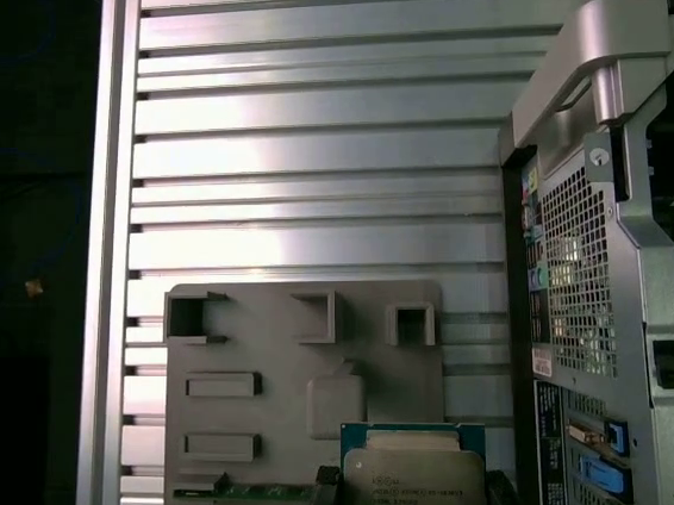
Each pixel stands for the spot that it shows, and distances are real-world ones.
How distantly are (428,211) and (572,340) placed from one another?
153 millimetres

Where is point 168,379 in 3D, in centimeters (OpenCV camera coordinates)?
(-13.0, 9.8, 36.2)

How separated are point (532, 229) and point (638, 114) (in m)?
0.12

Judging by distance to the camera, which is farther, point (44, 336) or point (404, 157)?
point (44, 336)

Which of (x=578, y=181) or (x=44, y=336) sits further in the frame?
(x=44, y=336)

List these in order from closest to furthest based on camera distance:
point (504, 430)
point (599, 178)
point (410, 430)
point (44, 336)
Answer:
point (410, 430), point (599, 178), point (504, 430), point (44, 336)

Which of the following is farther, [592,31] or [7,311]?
[7,311]

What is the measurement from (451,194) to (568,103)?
0.431 ft

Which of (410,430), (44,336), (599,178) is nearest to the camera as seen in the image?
(410,430)

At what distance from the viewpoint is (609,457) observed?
21.5 cm

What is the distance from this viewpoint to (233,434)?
1.171ft

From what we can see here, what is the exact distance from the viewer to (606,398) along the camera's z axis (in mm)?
218

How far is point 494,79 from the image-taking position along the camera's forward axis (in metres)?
0.38

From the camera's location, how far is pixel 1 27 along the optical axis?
1442mm

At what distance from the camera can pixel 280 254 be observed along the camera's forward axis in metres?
0.38

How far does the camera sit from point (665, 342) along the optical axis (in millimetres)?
185

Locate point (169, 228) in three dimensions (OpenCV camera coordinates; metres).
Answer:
(-0.138, -0.020, 0.391)

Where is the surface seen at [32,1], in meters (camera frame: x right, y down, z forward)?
(-0.918, -0.756, 1.445)

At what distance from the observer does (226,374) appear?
14.17 inches

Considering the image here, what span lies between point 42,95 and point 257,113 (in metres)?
1.34

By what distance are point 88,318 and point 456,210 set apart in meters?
0.31

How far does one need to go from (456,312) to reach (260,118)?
224 millimetres

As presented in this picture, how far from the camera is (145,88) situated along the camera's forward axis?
0.41 m
